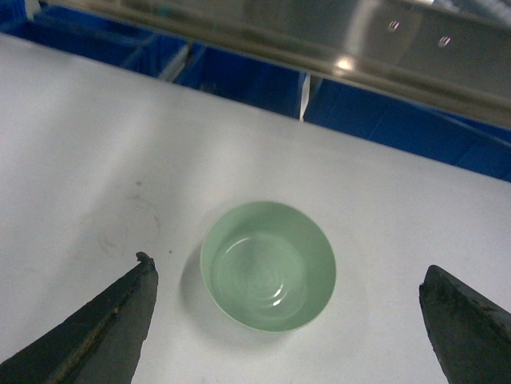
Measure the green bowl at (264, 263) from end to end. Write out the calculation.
Physical span: about 11.7 cm
Endpoints: (211, 228), (326, 304)
Span in the image = sqrt((326 - 211)^2 + (304 - 228)^2) = 138 px
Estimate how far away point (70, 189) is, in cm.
32.4
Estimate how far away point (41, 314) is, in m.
0.257
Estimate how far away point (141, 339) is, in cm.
9.0
